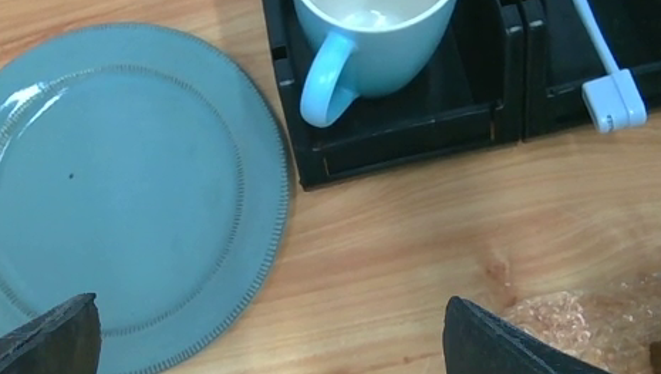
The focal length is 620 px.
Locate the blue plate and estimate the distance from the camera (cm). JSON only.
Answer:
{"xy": [111, 195], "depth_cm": 36.6}

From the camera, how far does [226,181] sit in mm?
362

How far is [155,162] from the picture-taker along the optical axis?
1.214 ft

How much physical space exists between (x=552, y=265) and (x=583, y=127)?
84 mm

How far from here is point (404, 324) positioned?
1.132ft

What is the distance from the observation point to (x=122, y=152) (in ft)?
1.224

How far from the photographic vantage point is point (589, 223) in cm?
35.7

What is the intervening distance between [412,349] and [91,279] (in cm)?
19.1

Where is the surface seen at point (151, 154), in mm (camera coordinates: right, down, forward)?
(-110, -20, 371)

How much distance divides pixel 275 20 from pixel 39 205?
18.5 centimetres

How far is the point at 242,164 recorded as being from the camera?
0.360 m

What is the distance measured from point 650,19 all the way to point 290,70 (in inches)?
8.91

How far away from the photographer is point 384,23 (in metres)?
0.384

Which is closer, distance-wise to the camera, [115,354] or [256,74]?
[115,354]

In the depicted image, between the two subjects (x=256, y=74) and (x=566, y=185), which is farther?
(x=256, y=74)

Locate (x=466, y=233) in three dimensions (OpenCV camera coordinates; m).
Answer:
(0.077, 0.027, 0.358)

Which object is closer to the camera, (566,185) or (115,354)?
(115,354)

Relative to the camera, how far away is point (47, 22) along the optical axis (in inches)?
16.24
